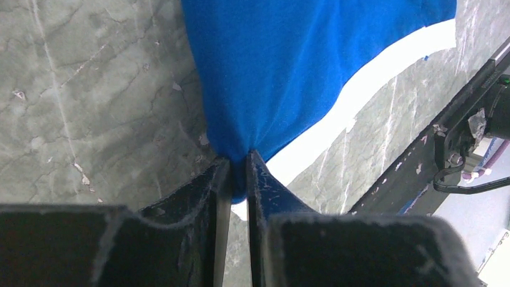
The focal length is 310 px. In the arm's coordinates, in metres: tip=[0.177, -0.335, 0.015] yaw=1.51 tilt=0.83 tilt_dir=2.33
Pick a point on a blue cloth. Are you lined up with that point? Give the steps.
Blue cloth: at (298, 8)
Spot straight below the gripper: (231, 149)
Error right in the image ≈ 0.031 m
Error up in the image ≈ 0.067 m
Image right, in the arm's axes = (cos(yaw), sin(yaw)) = (cos(1.51), sin(1.51)) = (0.061, 0.998)
Image up, in the arm's axes = (-sin(yaw), cos(yaw)) = (-0.998, 0.061)
Move = error right · image right + error up · image up = 0.031 · (0.061, 0.998) + 0.067 · (-0.998, 0.061) = (-0.065, 0.035) m
Goal = tip + move = (0.177, -0.335) + (-0.065, 0.035) = (0.112, -0.300) m
Length of the move = √((-0.065)² + 0.035²) = 0.074 m
Lined up (within 0.02 m)? 0.074 ≥ 0.02, so no
